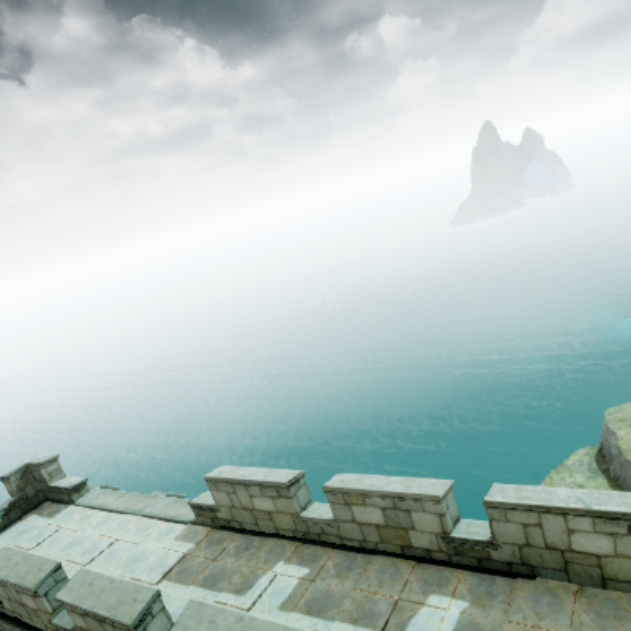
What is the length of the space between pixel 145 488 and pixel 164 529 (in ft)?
232

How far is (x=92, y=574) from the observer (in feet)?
28.8

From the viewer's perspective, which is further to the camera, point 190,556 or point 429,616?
point 190,556

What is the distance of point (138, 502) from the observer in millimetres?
13810

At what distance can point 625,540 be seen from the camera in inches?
253

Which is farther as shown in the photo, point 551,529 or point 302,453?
point 302,453

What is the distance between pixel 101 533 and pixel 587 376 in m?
68.4

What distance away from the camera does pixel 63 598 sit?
28.0 feet

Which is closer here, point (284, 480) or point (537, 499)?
point (537, 499)

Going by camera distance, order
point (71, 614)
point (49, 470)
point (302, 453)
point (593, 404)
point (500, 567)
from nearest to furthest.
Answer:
point (500, 567) → point (71, 614) → point (49, 470) → point (593, 404) → point (302, 453)

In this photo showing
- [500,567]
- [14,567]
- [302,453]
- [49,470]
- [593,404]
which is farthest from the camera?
[302,453]

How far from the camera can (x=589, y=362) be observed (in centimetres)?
6817

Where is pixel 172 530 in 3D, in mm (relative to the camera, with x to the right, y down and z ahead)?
(-3434, 5310, 11995)

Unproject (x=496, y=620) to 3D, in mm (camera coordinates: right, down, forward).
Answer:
(2658, 4524, 6907)

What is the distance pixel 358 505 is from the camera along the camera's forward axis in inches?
350

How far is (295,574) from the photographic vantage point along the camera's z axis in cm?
915

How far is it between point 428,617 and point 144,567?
6582 millimetres

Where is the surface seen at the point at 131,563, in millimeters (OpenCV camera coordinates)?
(-4125, 5694, 11156)

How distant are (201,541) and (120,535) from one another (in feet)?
8.77

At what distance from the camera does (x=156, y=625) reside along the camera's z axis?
7.75m

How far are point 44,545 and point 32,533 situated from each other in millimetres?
1039

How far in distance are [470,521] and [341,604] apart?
2628 millimetres

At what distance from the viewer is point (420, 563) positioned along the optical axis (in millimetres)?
8442
